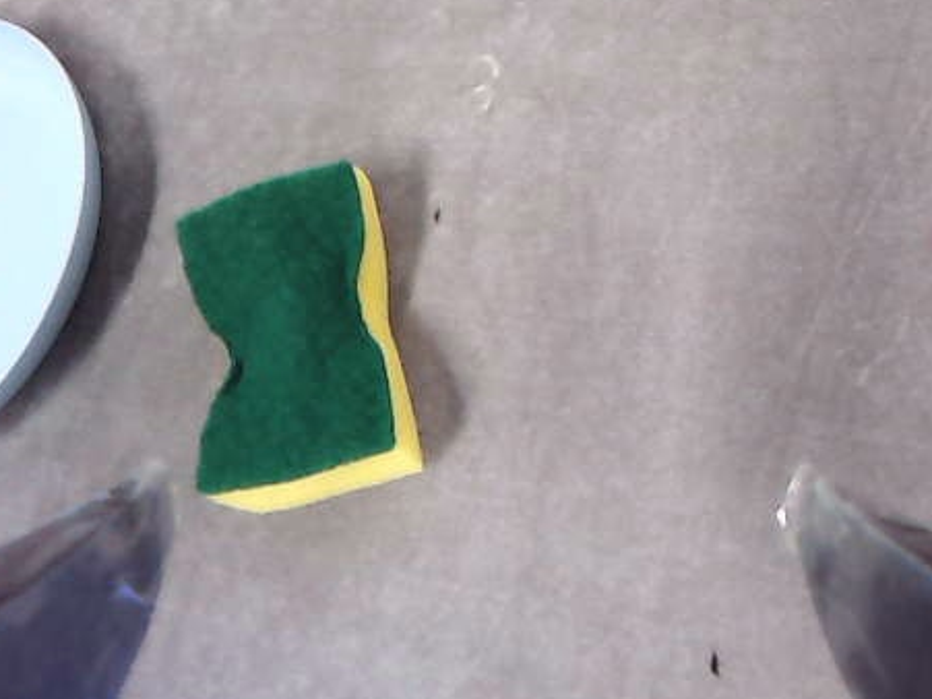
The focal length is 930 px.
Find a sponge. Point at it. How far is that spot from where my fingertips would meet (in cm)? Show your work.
Where the fingertips would meet: pixel (486, 493), depth ≈ 13.4 cm
Sponge: pixel (313, 420), depth ≈ 27.6 cm
Forward = object depth - fingertip depth = 27.6 - 13.4 = 14.2 cm
Right of the fingertips ≈ -5.2 cm
Down from the fingertips ≈ 0.6 cm
Straight-line distance = √(forward² + right² + down²) = √(14.2² + (-5.2)² + 0.6²) = 15.1 cm
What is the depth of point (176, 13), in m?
0.394
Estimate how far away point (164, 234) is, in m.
0.361
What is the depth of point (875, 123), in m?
0.280
